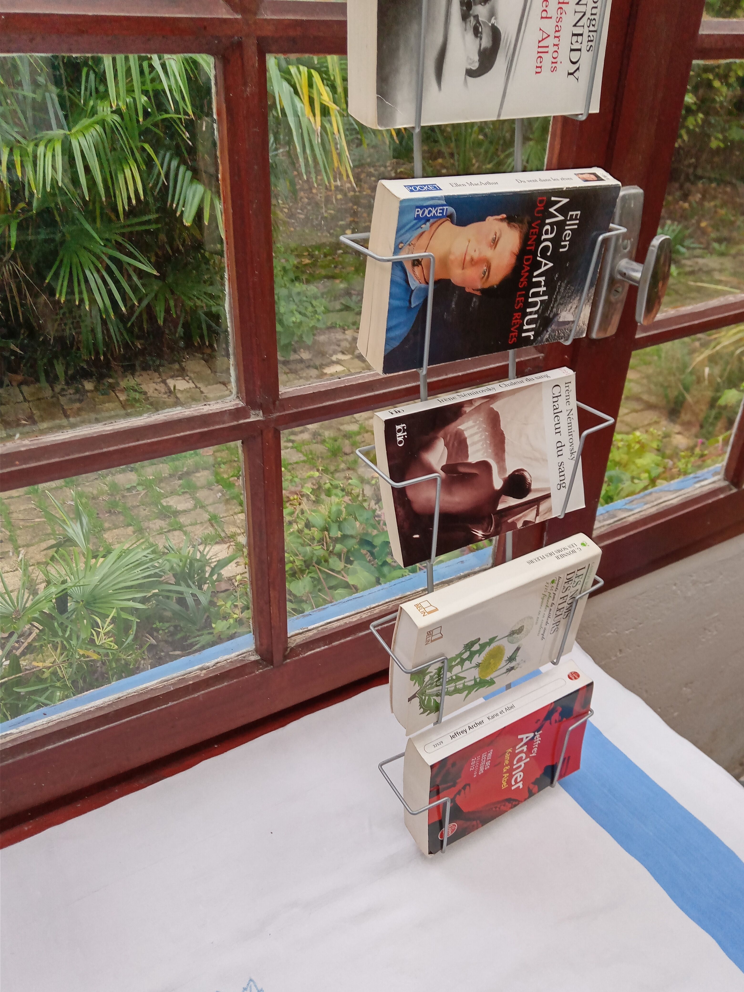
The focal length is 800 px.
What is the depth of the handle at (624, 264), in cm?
74.2
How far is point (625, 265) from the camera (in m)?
0.726
